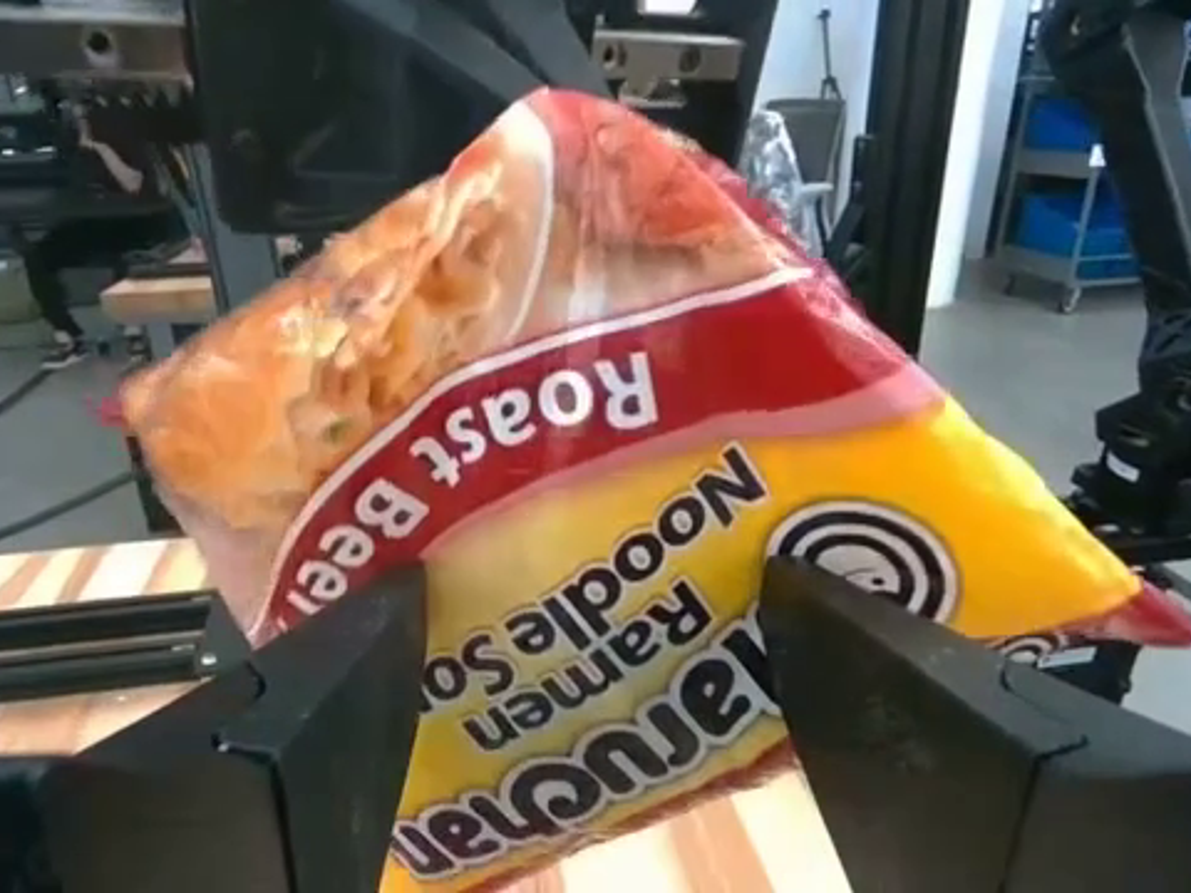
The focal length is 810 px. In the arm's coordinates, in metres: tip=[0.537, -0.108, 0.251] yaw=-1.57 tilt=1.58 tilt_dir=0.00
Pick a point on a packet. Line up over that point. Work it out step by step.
Packet: at (564, 395)
Where the gripper would land: (608, 594)
Error right in the image ≈ -0.005 m
Error up in the image ≈ -0.002 m
Image right, in the arm's axes = (cos(yaw), sin(yaw)) = (cos(-1.57), sin(-1.57)) = (0.001, -1.000)
Image up, in the arm's axes = (-sin(yaw), cos(yaw)) = (1.000, 0.001)
Move = error right × image right + error up × image up = -0.005 × (0.001, -1.000) + (-0.002) × (1.000, 0.001) = (-0.002, 0.005) m
New position = tip + move = (0.537, -0.108) + (-0.002, 0.005) = (0.535, -0.103) m
Distance to move = √((-0.002)² + 0.005²) = 0.005 m
Lined up before moving (within 0.02 m)? 0.005 < 0.02, so yes
